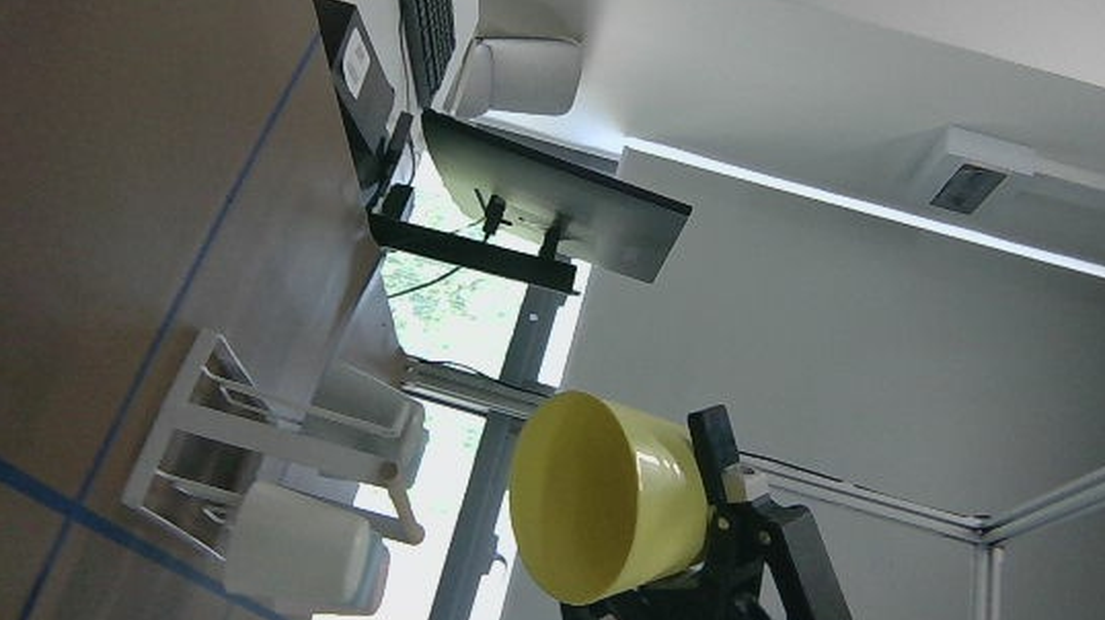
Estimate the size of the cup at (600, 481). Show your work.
True span ≈ 9.0 cm
Edges: (573, 391), (633, 588)
Apparent span = √((633 - 573)² + (588 - 391)²) = 206 px
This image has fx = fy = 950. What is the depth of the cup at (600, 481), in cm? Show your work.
Depth = focal length × true span / apparent span = 950 × 9.0 / 206 = 41.5 cm
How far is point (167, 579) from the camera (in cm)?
76.9
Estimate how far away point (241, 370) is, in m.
0.778
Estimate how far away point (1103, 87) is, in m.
2.297
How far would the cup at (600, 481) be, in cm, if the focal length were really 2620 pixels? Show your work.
Depth = focal length × true span / apparent span = 2620 × 9.0 / 206 = 114.5 cm
